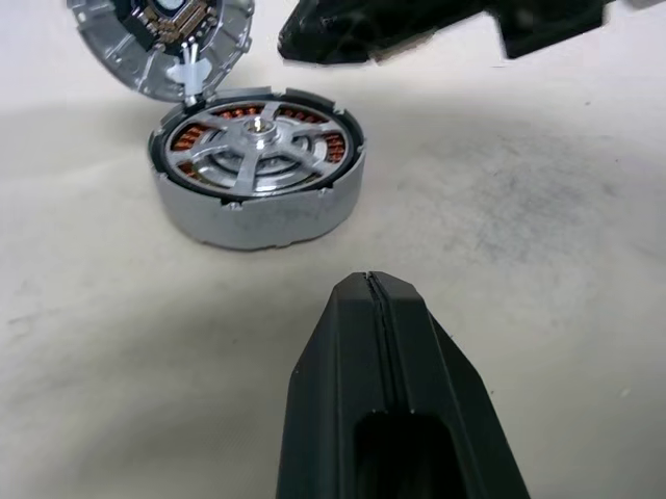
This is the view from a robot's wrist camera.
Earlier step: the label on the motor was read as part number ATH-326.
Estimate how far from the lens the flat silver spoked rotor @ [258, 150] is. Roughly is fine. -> 0.18 m.
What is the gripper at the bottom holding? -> Nothing
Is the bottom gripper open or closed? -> Closed
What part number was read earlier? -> The part number read was ATH-326.
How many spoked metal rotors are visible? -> There is one spoked metal rotor.
